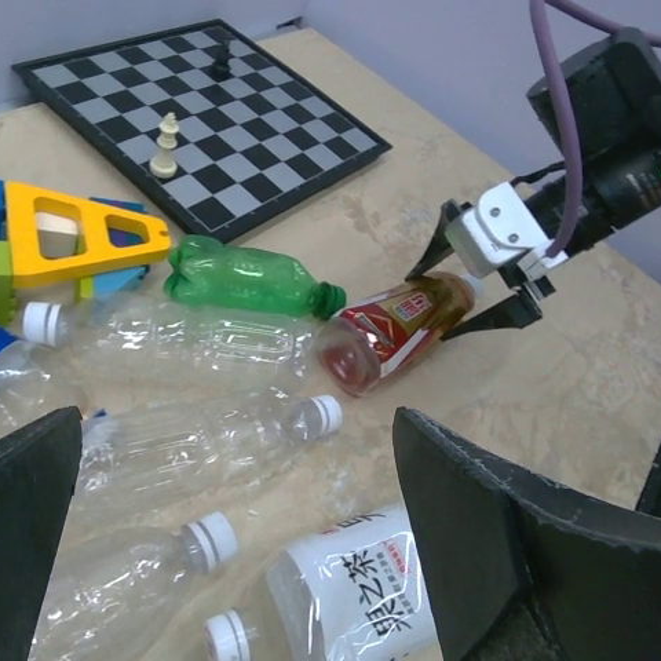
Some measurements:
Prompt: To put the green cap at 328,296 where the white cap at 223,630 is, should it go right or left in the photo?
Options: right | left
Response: left

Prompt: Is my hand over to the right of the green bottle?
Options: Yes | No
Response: Yes

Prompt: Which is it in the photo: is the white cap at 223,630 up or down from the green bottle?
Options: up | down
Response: down

